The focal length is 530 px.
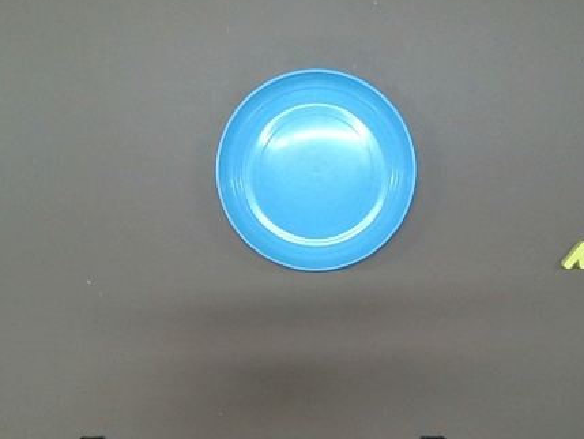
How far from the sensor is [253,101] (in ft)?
1.730

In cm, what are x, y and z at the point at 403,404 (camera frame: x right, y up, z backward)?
(12.0, -19.9, -55.6)

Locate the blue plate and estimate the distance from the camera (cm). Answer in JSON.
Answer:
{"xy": [316, 169], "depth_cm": 54.0}

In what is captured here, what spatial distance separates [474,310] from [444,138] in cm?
18.1

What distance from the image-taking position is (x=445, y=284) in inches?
21.55

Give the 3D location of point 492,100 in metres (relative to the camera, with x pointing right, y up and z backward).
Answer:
(0.202, 0.120, -0.534)

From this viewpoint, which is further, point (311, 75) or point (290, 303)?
point (290, 303)

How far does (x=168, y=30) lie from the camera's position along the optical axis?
0.544 m

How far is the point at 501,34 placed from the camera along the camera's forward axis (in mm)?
530

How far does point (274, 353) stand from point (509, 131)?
1.099ft

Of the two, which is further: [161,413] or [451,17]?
[161,413]

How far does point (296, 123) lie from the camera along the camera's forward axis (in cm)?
53.8

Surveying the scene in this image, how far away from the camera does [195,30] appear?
54.3 centimetres

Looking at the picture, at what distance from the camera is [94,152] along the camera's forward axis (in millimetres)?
555

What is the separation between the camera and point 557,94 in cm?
53.1

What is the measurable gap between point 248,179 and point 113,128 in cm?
15.1

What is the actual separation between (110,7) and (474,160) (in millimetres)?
400
